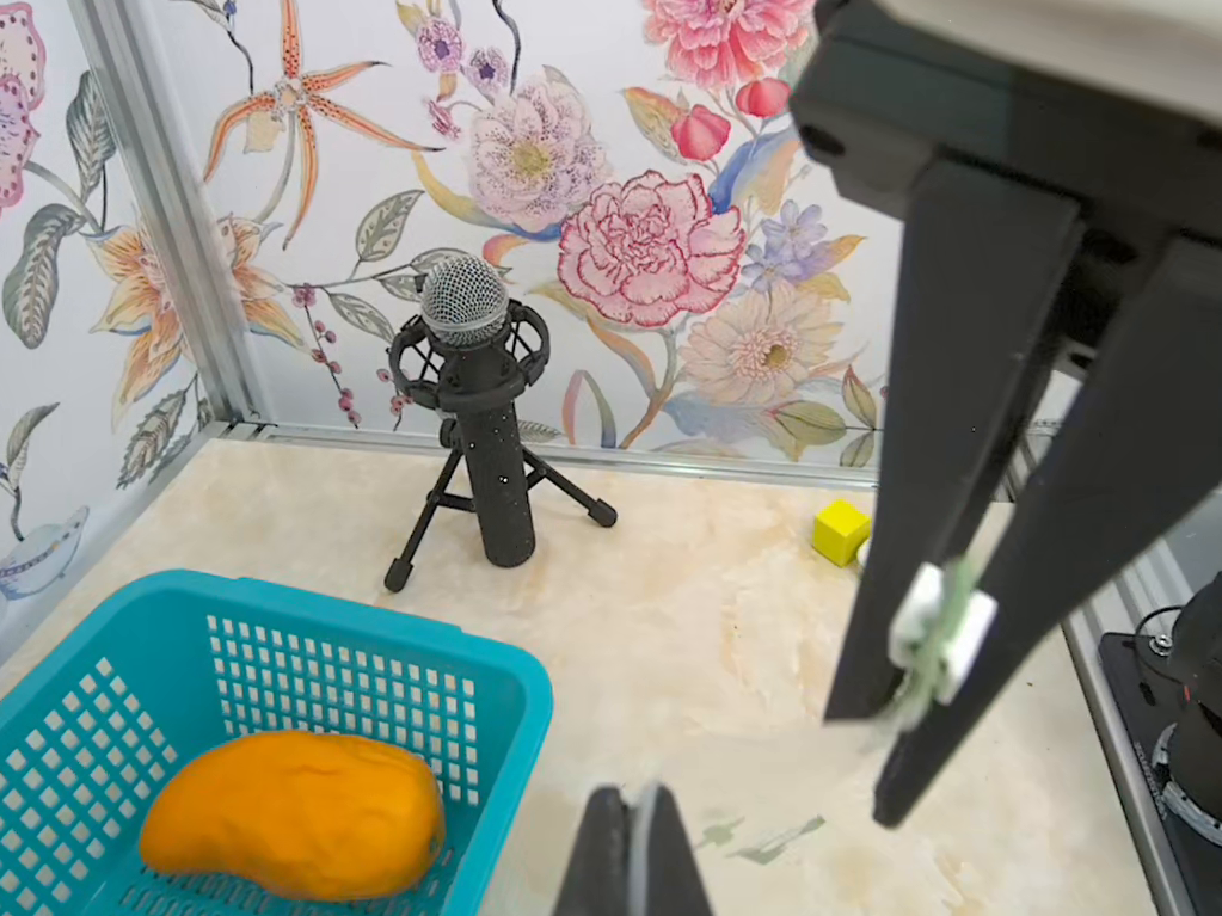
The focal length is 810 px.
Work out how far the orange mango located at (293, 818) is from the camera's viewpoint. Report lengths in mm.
385 mm

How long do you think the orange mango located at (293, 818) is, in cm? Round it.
15 cm

